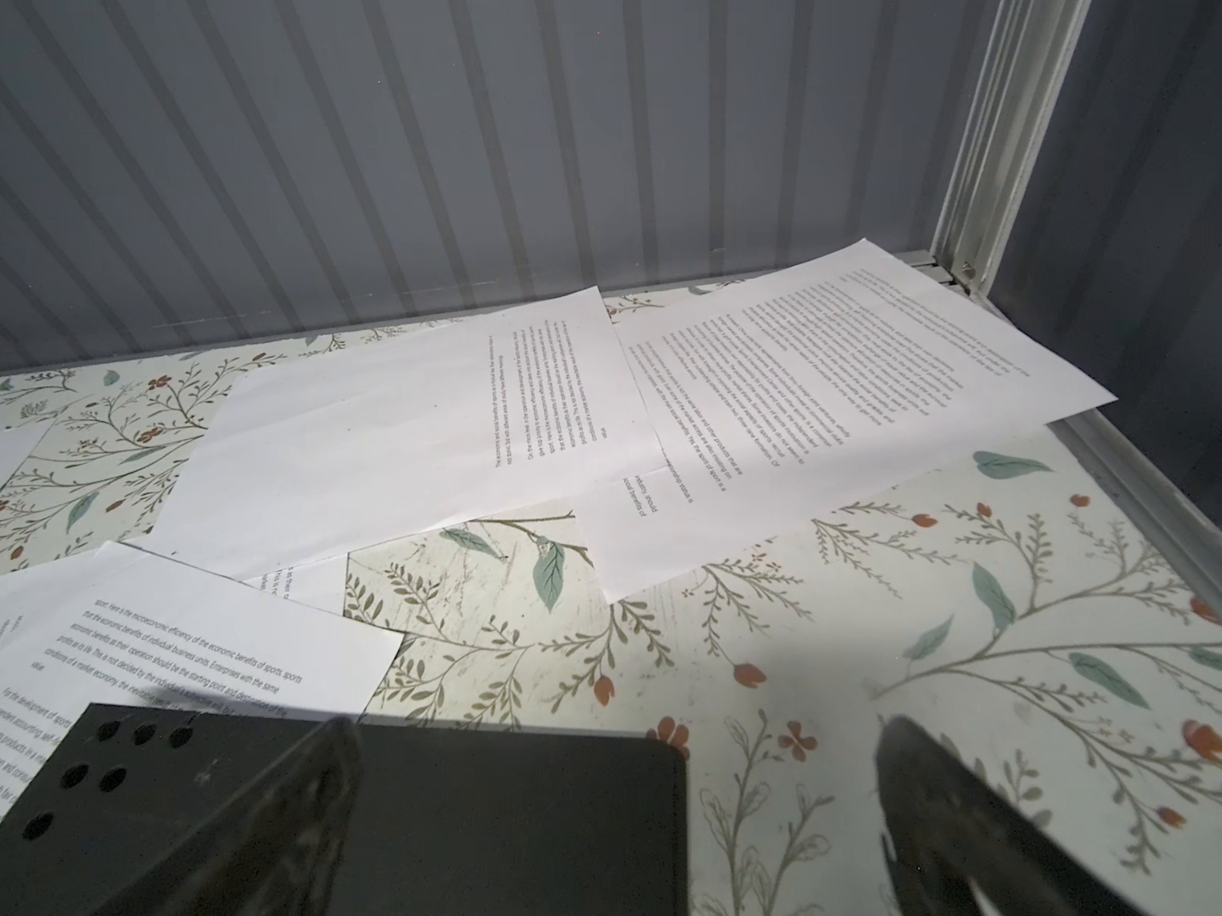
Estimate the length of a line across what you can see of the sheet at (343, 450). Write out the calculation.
Real size ≈ 29.4 cm
Endpoints: (171, 495), (631, 376)
Size in the image = √((631 - 171)² + (495 - 376)²) = 475 px
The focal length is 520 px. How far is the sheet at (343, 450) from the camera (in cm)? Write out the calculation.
Depth = focal length × real size / size in the image = 520 × 29.4 / 475 = 32.2 cm
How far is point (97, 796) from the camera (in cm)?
19.1
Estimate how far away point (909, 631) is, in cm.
20.6
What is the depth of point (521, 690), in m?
0.209
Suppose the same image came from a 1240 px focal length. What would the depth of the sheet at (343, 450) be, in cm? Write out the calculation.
Depth = focal length × real size / size in the image = 1240 × 29.4 / 475 = 76.7 cm
